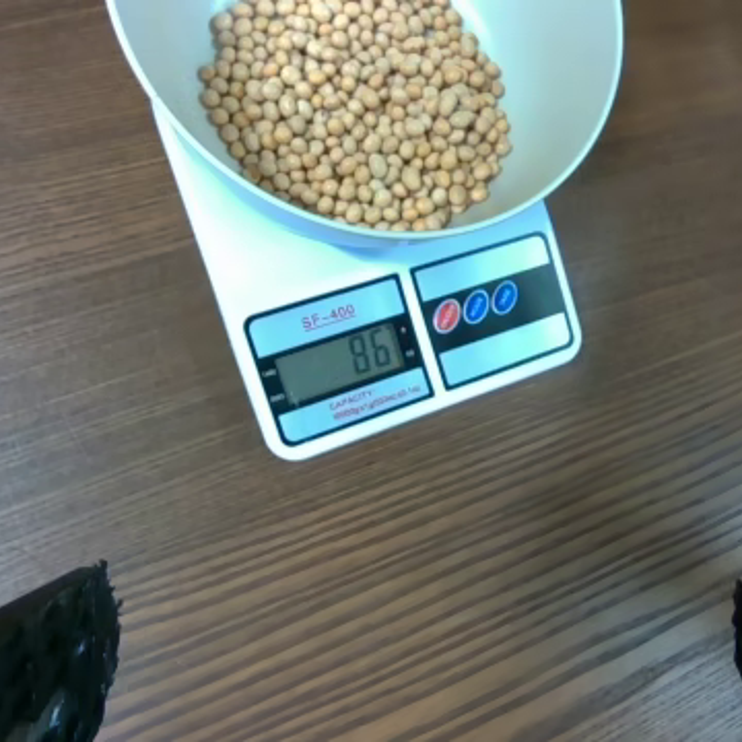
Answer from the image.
[INFO] the display at column 351, row 359 depth along approach from fingertips: 185 mm.
[INFO] the bowl at column 553, row 40 approach depth from the jaw tips: 224 mm.
[INFO] lateral correction for the display at column 351, row 359: Left.
[INFO] jaw alignment to the bowl at column 553, row 40: 44 mm right; 74 mm up.
